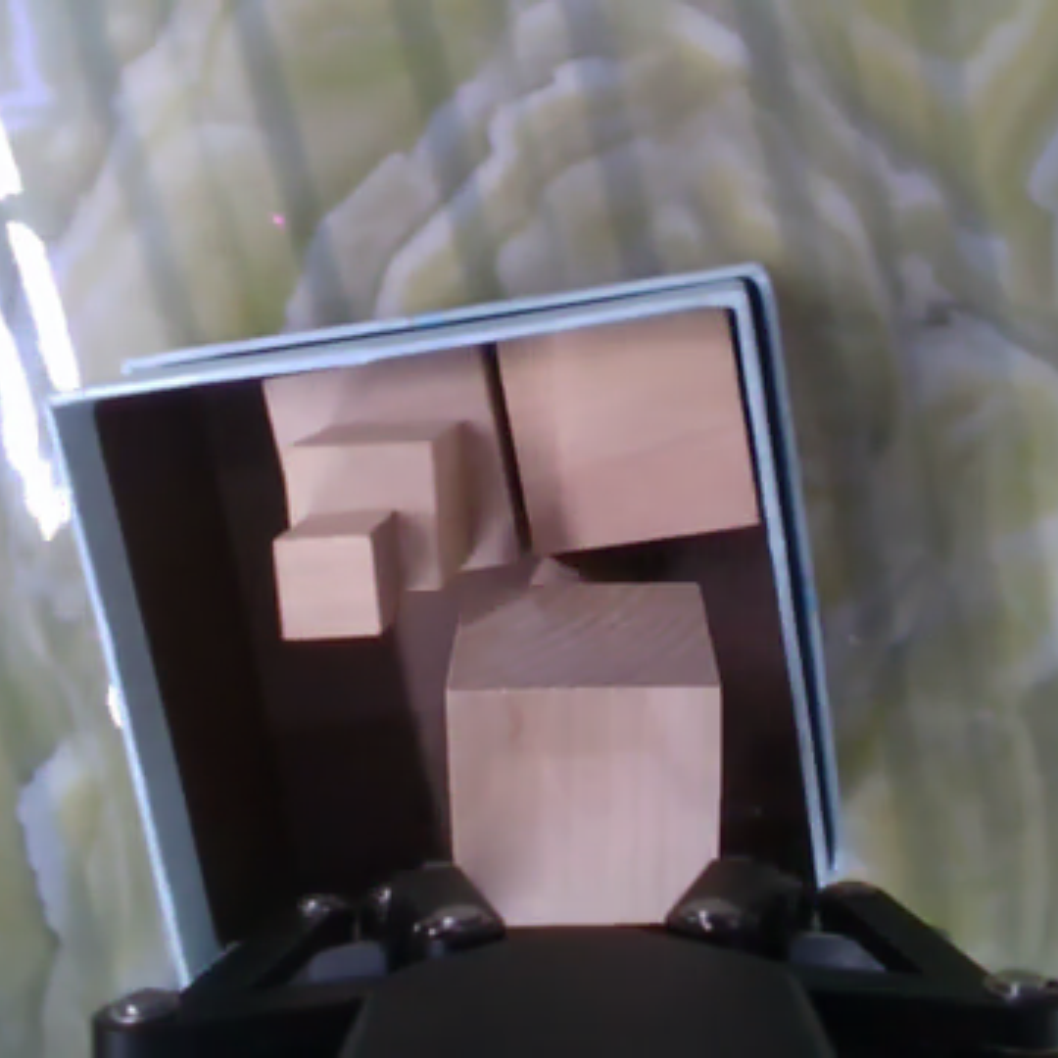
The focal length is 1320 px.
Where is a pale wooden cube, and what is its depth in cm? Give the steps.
Position in the image: (339, 553)
Edges: (333, 516), (341, 637)
Size in the image = sqrt((341 - 333)^2 + (637 - 516)^2) = 121 px
Actual size: about 2.2 cm
Distance from the camera = focal length * actual size / size in the image = 1320 * 2.2 / 121 = 24.0 cm
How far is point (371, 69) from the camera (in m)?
0.325
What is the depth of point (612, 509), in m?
0.287
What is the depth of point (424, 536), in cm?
25.9
